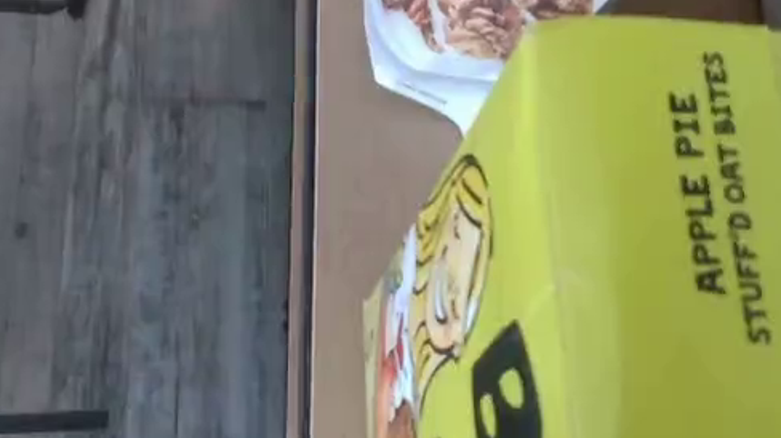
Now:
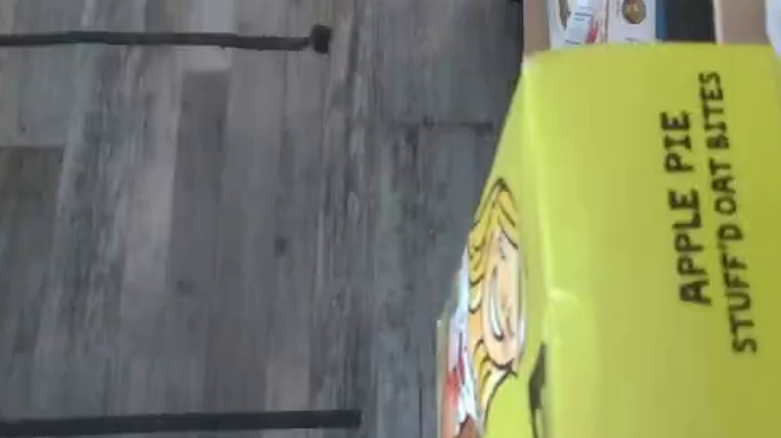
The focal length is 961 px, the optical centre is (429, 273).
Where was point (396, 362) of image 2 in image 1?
[150, 358]
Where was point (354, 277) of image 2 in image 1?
[106, 265]
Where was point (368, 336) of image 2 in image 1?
[120, 330]
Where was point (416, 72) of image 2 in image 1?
[183, 44]
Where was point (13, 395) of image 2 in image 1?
out of view
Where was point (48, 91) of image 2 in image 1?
out of view
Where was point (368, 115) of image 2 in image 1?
[128, 89]
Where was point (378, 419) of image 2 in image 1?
[128, 420]
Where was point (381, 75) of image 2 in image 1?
[144, 46]
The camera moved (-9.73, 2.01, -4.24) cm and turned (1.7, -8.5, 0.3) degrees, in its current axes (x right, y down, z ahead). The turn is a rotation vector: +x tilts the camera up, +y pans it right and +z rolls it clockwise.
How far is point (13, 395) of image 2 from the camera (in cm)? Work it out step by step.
Same point in image 1: out of view, so can't triangulate
Depth ≈ 103.2 cm
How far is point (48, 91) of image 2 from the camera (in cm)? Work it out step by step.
Same point in image 1: out of view, so can't triangulate
Depth ≈ 115.4 cm
